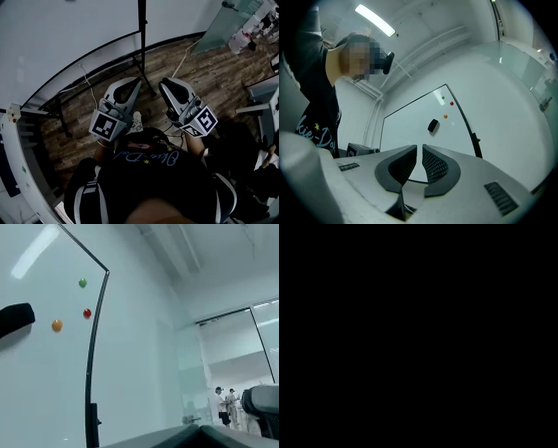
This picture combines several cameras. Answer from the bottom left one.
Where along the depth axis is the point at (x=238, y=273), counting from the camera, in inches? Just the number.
80.9
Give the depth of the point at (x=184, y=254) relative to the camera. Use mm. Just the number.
2416
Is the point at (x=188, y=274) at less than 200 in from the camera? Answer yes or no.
Yes
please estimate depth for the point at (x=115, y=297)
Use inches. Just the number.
51.8
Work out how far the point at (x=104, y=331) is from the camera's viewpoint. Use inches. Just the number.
43.8
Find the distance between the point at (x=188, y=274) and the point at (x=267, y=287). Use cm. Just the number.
138.0
